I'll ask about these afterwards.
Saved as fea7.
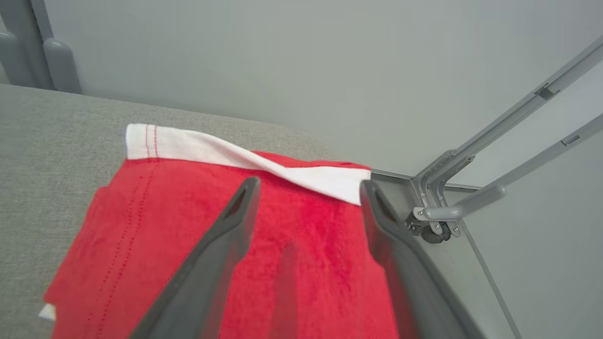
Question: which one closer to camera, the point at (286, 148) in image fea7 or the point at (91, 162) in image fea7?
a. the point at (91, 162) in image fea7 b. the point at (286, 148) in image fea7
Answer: a

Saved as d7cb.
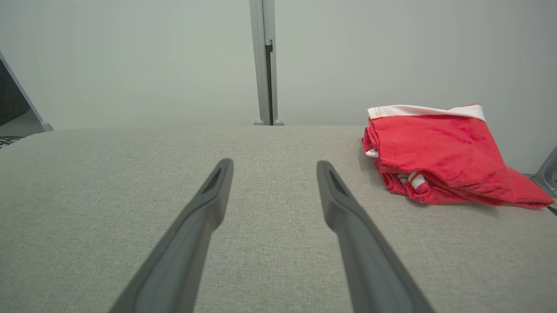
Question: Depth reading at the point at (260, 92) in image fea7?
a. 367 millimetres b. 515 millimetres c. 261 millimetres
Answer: b

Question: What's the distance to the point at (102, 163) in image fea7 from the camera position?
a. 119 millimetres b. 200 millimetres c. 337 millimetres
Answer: b

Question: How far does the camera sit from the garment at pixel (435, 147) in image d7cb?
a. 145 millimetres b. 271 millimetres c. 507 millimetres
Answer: b

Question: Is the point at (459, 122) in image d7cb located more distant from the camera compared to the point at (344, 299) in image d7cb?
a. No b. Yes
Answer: b

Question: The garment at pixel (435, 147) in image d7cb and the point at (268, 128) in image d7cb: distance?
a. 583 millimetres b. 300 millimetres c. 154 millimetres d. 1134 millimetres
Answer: b

